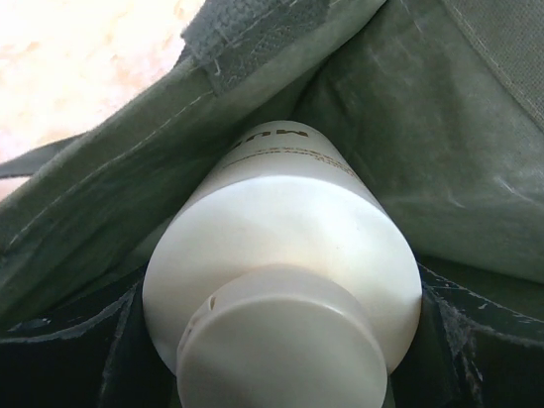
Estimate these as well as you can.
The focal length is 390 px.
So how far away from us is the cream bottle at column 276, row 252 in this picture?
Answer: about 0.087 m
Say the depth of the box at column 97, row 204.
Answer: no box in view
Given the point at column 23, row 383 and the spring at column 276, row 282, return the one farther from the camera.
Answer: not in the image
